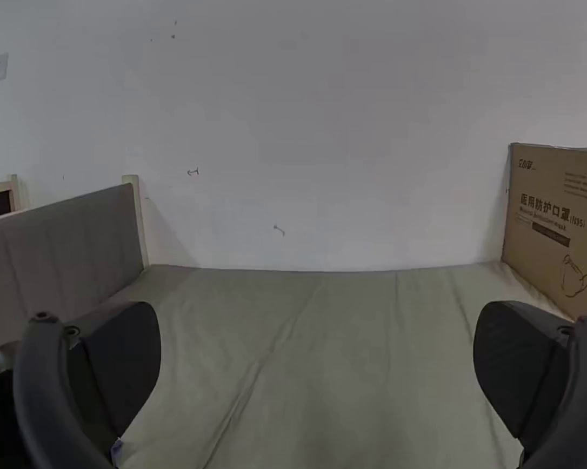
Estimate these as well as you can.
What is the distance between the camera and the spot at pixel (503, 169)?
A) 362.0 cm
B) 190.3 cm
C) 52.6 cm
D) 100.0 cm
D)
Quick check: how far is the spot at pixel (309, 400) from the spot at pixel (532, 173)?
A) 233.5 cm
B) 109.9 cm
B)
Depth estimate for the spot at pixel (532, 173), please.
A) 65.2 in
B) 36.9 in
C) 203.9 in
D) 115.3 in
B)
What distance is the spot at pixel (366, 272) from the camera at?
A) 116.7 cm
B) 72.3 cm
A)
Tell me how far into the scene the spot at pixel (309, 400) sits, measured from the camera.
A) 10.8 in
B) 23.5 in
B)
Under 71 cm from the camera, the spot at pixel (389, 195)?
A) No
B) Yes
A)
